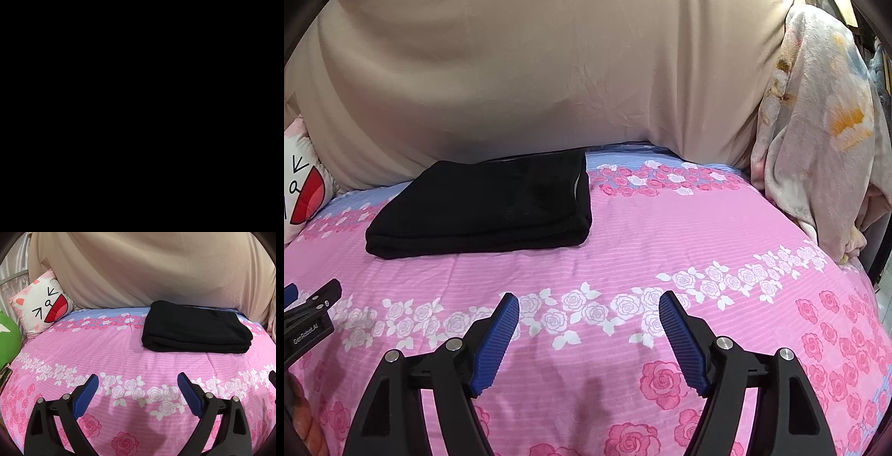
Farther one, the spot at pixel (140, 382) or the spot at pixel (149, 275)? The spot at pixel (149, 275)
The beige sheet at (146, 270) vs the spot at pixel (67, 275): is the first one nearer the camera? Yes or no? Yes
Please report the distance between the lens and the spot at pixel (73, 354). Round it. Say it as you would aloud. Twenty-four centimetres
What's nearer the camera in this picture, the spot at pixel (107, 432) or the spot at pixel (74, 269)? The spot at pixel (107, 432)
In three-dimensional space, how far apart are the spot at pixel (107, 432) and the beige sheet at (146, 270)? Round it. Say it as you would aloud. Forty-five centimetres
